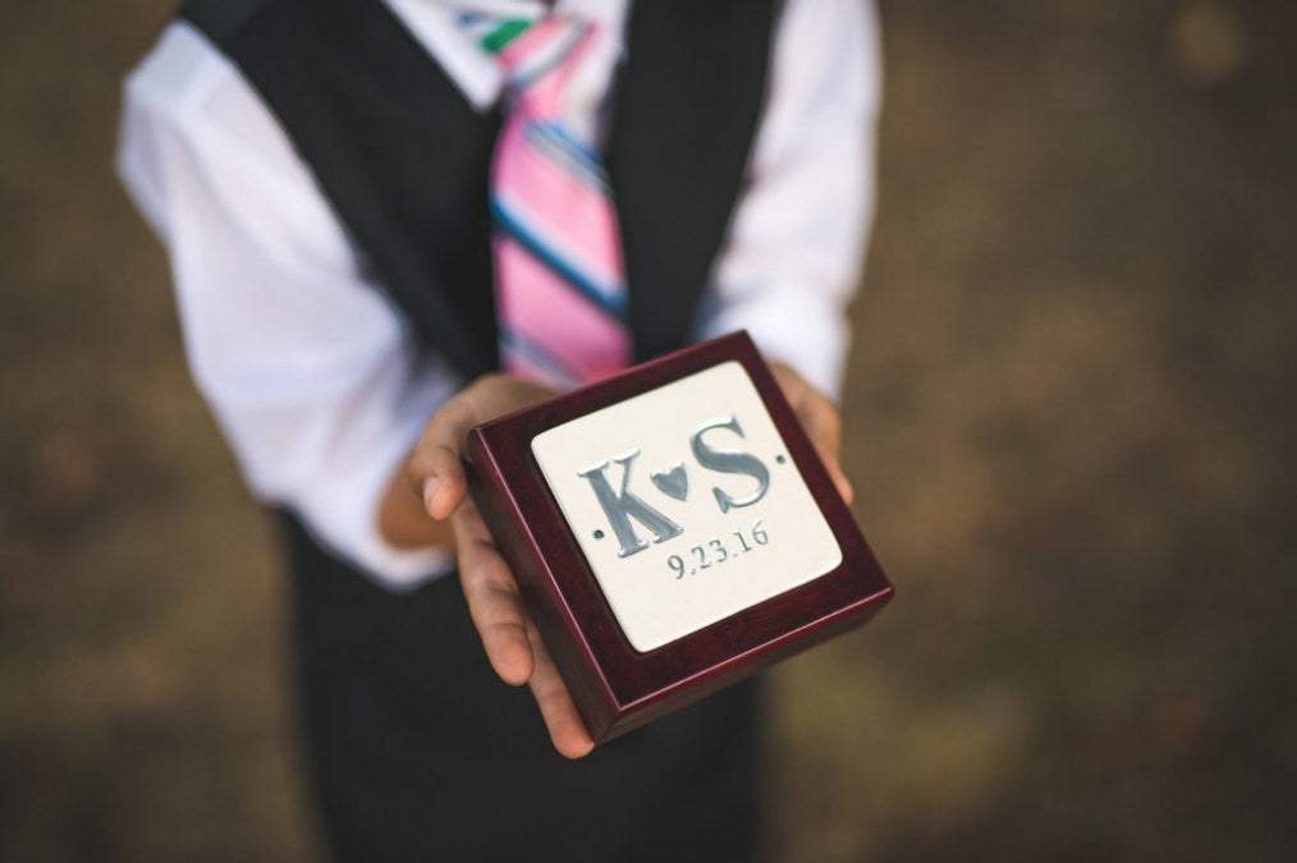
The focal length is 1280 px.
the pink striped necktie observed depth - 571 millimetres
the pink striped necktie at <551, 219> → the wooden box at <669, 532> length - 208 millimetres
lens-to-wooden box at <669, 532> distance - 415 millimetres
